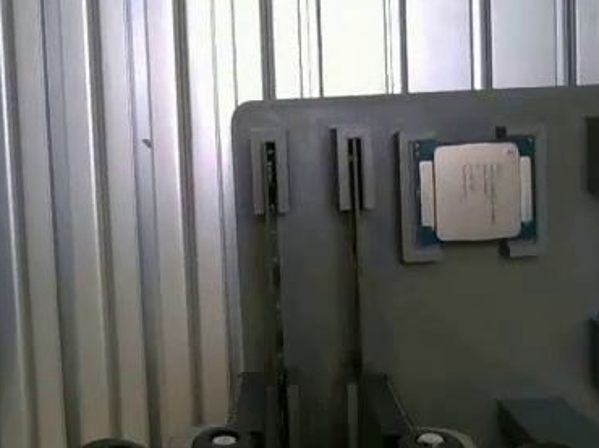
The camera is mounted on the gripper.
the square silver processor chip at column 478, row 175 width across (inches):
1.5
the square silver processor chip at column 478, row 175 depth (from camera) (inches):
10.8
